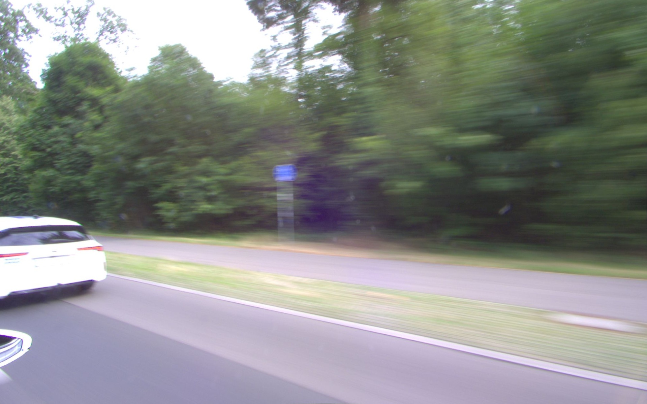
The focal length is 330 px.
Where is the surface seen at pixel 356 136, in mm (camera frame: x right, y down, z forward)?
(1279, -2678, 12860)

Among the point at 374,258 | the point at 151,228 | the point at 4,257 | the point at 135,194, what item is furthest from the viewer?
the point at 151,228

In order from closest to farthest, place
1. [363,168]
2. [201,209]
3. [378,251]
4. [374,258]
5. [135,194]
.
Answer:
[374,258], [378,251], [363,168], [201,209], [135,194]

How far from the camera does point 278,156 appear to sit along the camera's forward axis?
662 inches

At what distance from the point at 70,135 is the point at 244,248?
18.7 metres

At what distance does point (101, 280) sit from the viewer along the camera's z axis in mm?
5521

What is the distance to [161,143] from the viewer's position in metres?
21.3

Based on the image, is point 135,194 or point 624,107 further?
point 135,194

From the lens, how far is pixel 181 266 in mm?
8830

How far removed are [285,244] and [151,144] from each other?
10450 millimetres

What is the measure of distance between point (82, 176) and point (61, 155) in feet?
6.99

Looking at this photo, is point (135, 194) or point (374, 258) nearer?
point (374, 258)

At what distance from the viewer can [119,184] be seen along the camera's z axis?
20.0 meters

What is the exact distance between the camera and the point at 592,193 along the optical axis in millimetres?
8293

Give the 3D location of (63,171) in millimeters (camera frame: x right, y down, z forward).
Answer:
(-20572, -2770, 26147)

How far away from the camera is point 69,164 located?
22240 mm

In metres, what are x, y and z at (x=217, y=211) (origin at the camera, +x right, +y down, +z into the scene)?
(-5.14, 0.15, 16.00)

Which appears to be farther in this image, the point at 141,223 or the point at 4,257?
the point at 141,223

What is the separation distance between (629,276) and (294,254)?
8.44 meters

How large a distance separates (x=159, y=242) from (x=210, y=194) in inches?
123

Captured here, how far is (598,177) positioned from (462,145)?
3.73m

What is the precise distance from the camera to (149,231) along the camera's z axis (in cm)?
2033

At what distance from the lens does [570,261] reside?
853 cm
